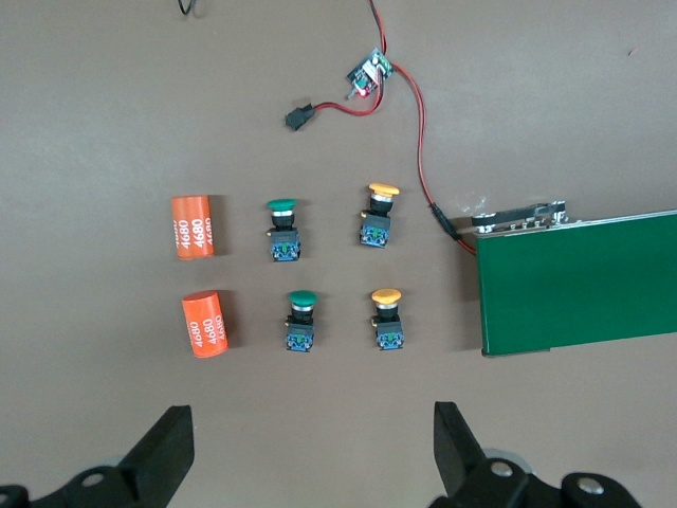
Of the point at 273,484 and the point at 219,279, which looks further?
the point at 273,484

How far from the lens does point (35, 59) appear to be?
509 millimetres

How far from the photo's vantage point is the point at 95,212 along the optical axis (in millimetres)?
547

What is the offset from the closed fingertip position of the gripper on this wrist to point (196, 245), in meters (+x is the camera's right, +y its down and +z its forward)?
(-0.173, -0.079, 0.351)

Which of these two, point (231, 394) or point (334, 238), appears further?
point (231, 394)

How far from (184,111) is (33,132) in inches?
7.91

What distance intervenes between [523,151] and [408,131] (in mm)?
150

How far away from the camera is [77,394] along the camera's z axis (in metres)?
0.60

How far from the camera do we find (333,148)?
1.734 ft

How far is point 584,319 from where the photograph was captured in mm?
494

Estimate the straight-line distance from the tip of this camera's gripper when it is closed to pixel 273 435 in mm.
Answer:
501

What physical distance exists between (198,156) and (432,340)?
15.91 inches

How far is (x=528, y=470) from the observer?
0.62 metres

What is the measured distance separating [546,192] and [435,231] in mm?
153

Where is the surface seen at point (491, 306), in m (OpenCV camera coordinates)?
(0.182, 0.058, 0.499)

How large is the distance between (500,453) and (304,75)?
0.60 m

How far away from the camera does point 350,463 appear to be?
621mm

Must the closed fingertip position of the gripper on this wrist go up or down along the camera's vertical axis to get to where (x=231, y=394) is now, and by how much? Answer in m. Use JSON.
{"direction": "down", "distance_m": 0.137}

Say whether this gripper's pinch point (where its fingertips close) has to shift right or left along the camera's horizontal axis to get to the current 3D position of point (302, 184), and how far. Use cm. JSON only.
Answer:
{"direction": "left", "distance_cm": 4.2}

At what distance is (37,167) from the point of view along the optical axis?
1.758 feet

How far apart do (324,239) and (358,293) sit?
8.8cm

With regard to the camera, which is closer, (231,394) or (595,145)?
(595,145)

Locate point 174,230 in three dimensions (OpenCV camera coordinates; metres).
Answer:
(-0.227, -0.038, 0.553)

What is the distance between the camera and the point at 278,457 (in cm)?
62.0

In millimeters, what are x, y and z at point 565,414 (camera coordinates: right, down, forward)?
(330, 229, 599)

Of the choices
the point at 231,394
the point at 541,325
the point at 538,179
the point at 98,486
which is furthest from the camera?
the point at 231,394

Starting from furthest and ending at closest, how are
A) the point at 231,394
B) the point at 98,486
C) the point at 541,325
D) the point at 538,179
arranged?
the point at 231,394 > the point at 538,179 > the point at 541,325 > the point at 98,486
